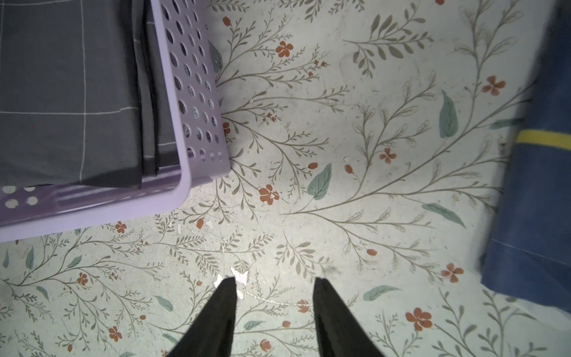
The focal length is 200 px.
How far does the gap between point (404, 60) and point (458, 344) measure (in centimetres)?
22.5

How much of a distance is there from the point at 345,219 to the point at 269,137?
0.327 feet

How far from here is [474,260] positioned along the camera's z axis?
162mm

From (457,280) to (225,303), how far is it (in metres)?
0.194

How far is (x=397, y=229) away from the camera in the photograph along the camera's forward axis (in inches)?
6.80

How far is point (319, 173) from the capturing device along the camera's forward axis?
0.605ft

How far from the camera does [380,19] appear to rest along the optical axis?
0.552 feet

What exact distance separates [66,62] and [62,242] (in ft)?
0.679

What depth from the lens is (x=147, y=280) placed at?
9.00 inches

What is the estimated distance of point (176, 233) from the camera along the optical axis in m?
0.218

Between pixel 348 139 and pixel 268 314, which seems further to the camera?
pixel 268 314

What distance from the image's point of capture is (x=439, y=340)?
170 millimetres

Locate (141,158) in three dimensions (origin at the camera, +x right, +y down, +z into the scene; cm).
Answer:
(-12.1, -1.4, 17.8)

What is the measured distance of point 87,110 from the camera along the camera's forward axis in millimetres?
179

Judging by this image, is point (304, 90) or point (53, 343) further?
point (53, 343)

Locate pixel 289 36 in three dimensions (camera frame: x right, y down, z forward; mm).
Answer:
(10, -120, 184)
